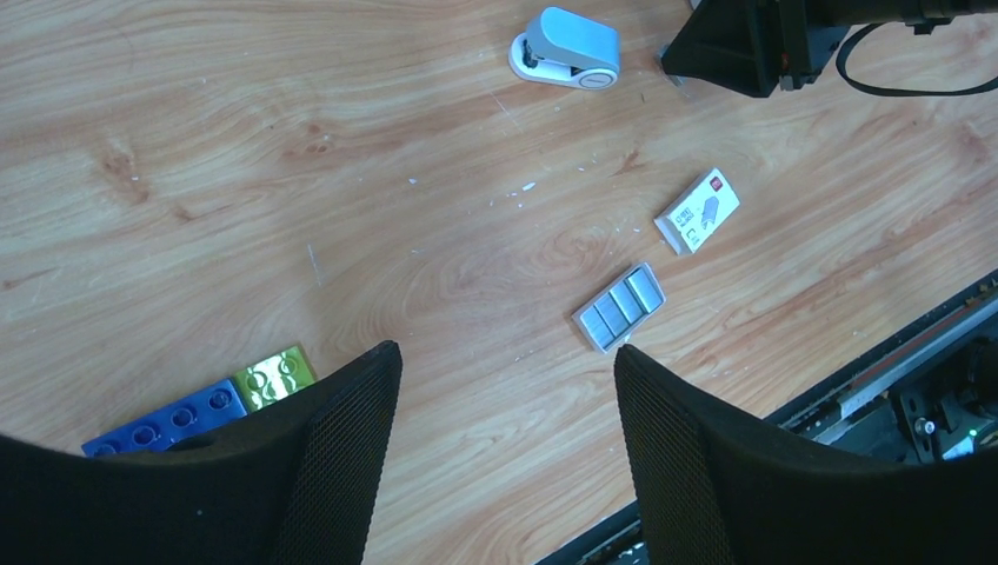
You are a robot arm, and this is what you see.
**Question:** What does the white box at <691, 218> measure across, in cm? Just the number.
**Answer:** 3.2

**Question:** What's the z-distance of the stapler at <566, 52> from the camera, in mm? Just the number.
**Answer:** 284

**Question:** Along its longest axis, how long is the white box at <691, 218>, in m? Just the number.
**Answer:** 0.057

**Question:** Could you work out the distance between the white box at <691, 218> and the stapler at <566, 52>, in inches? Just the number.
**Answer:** 5.1

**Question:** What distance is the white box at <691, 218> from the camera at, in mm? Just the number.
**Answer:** 329

